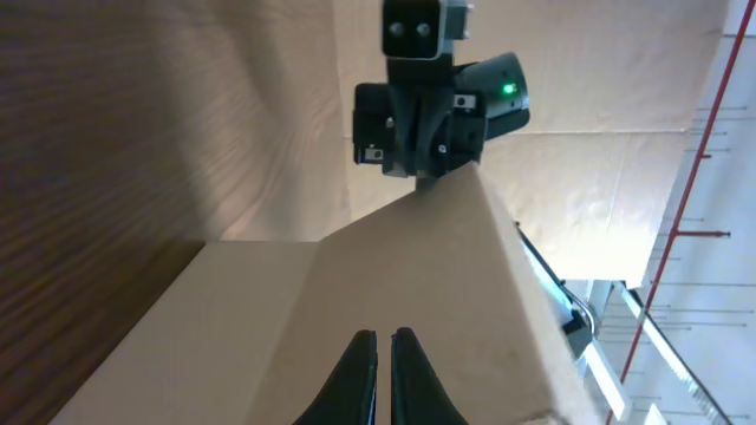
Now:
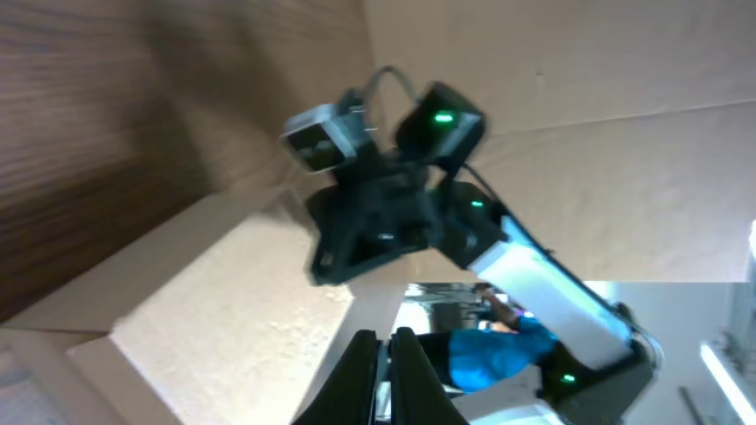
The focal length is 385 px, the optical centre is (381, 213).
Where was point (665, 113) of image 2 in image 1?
[604, 133]
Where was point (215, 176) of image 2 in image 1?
[201, 201]
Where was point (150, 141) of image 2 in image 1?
[136, 165]
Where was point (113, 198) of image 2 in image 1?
[97, 253]
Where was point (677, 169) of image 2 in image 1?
[606, 183]
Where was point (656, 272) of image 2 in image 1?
[576, 271]
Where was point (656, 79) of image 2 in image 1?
[601, 102]
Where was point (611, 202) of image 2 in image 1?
[548, 209]
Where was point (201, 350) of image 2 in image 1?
out of view
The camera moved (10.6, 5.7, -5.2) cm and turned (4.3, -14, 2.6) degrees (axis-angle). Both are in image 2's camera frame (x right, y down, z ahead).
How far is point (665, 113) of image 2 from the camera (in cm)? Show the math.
Match in image 1: (604, 133)
Lens distortion: small
Without the rotation = (604, 133) rotated by (-4.3, 14, -2.6) degrees = (744, 136)
Disparity in x = 744 − 665 = 79 px
Pixels from centre = 744 − 381 = 363 px
Depth = (focal length × move right − pixels from centre × move ahead) / disparity = (385 × 10.6 − 363 × (-5.2)) / 79 = (4081 − (-1887.6)) / 79 = 5968.6 / 79 = 75.6 cm
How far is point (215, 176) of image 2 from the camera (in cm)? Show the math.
Match in image 1: (201, 201)
Lens distortion: small
Without the rotation = (201, 201) rotated by (-4.3, 14, -2.6) degrees = (306, 235)
Disparity in x = 306 − 215 = 91 px
Pixels from centre = 306 − 381 = -75 px
Depth = (focal length × move right − pixels from centre × move ahead) / disparity = (385 × 10.6 − (-75) × (-5.2)) / 91 = (4081 − 390) / 91 = 3691 / 91 = 40.6 cm
